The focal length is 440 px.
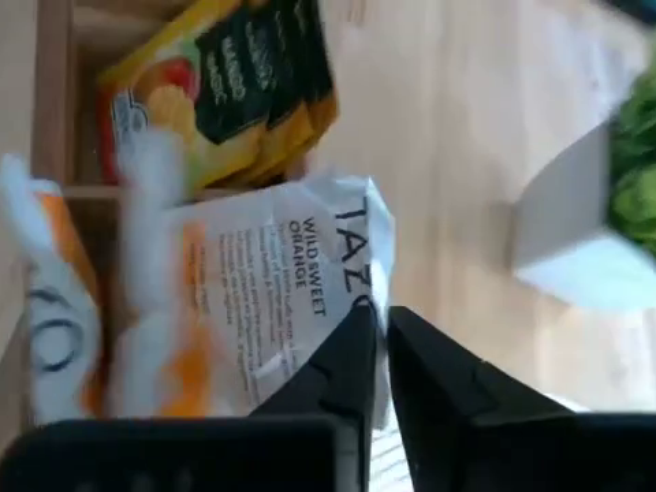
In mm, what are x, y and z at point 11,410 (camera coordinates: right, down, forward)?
(-98, 51, 140)

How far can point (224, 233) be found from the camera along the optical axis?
0.119 meters

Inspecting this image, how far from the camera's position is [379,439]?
176mm

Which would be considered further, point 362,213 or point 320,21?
point 320,21

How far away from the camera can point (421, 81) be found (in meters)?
0.265

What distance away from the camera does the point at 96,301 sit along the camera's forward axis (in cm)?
12.1

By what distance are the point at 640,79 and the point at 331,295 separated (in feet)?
0.524

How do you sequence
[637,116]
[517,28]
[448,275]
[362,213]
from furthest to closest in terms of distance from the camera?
[517,28], [448,275], [637,116], [362,213]

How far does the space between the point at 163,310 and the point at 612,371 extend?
238 millimetres

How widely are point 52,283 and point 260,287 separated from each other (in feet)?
0.171

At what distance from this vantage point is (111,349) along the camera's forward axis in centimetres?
12.3

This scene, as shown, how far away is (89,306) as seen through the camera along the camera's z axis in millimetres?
117

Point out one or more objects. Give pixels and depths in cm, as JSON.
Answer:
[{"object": "orange-and-white sachet", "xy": [289, 295], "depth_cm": 11.1}, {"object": "orange-and-black sachet", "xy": [234, 82], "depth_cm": 14.2}]

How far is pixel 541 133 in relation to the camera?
0.291 m

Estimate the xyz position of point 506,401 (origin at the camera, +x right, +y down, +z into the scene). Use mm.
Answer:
(25, 21, 60)

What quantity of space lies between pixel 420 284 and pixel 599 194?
85 mm

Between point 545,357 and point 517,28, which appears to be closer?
point 545,357

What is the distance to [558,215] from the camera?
205 mm
